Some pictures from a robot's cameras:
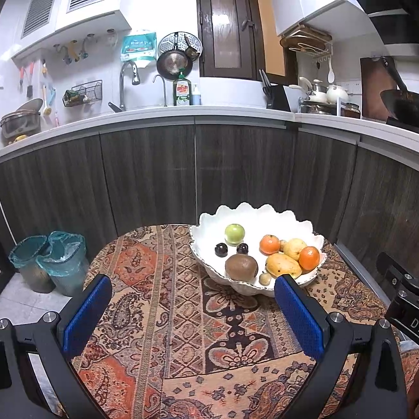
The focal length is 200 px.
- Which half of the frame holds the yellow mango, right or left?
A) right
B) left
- A
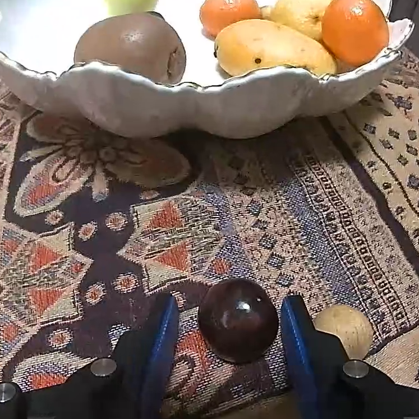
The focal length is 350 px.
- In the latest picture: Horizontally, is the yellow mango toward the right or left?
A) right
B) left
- A
